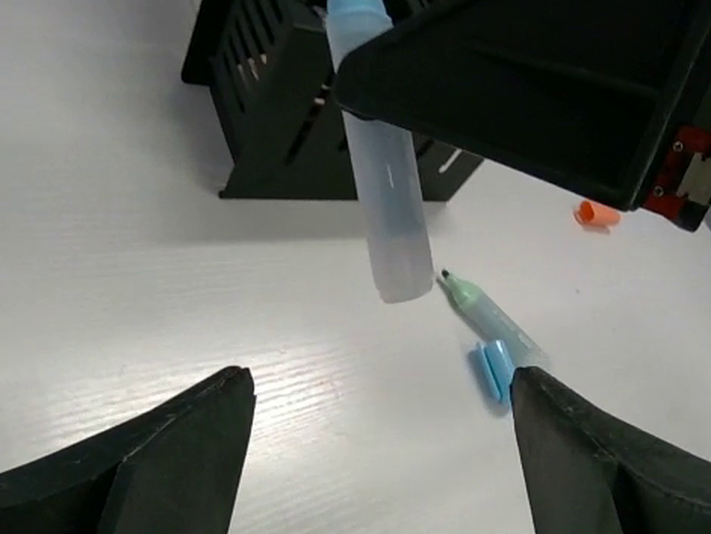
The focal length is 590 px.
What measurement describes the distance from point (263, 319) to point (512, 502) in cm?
18.4

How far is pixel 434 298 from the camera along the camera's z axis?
1.340 feet

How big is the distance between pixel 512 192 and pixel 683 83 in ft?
1.378

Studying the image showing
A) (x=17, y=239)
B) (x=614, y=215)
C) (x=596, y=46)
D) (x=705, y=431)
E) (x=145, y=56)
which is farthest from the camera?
(x=614, y=215)

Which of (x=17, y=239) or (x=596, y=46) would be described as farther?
(x=17, y=239)

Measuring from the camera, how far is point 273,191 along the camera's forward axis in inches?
15.19

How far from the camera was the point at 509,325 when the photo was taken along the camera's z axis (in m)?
0.407

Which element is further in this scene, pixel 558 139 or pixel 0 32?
pixel 0 32

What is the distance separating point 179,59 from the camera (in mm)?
427

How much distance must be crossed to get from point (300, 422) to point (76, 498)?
0.812ft

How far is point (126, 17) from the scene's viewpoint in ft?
1.404

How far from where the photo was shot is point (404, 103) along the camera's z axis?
146 mm

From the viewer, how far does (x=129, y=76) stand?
399mm

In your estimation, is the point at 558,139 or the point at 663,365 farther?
the point at 663,365

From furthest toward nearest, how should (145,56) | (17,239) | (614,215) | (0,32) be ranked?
(614,215), (145,56), (0,32), (17,239)

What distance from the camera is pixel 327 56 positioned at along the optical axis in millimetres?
304

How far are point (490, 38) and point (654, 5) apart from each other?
34mm

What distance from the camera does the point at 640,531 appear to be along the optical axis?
0.065 metres

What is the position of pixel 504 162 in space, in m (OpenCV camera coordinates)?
(0.035, -0.024, 0.137)

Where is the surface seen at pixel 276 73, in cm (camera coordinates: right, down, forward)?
(-3.8, -9.5, 30.3)

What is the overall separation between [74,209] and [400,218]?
0.761ft

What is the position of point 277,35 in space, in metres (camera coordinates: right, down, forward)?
(-0.037, -0.112, 0.300)
